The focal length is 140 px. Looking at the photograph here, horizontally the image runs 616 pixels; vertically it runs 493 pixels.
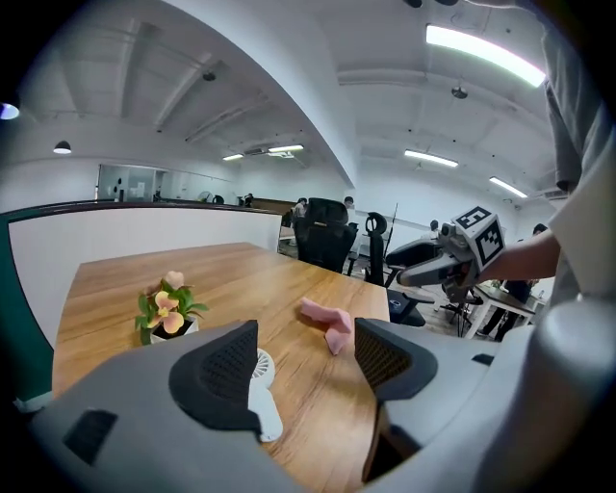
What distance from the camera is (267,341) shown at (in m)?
0.28

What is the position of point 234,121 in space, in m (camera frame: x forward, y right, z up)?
(3.088, -2.064, 3.669)

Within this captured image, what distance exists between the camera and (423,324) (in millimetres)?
900

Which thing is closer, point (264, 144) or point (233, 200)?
point (264, 144)

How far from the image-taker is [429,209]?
344.8cm

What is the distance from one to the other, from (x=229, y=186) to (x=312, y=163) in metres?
3.65

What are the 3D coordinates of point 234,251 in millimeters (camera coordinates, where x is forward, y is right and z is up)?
(809, -428, -11)

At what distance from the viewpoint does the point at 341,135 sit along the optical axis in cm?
229.1

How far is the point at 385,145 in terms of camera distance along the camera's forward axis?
314.8 centimetres

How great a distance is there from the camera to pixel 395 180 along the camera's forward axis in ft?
12.30

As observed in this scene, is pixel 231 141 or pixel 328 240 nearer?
pixel 328 240

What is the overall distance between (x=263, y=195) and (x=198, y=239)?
540.8 centimetres

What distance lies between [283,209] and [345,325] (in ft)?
17.60

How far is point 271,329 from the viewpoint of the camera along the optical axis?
0.32m

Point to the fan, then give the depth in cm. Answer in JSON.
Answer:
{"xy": [259, 381], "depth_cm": 16.2}

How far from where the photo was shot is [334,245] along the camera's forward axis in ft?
3.67

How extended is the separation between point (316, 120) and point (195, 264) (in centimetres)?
208.0

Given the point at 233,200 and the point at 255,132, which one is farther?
the point at 233,200
